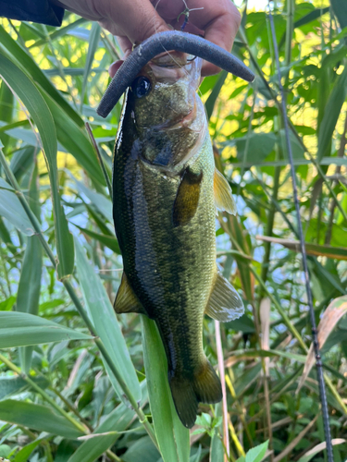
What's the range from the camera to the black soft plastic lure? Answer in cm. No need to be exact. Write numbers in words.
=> Thirty-one centimetres
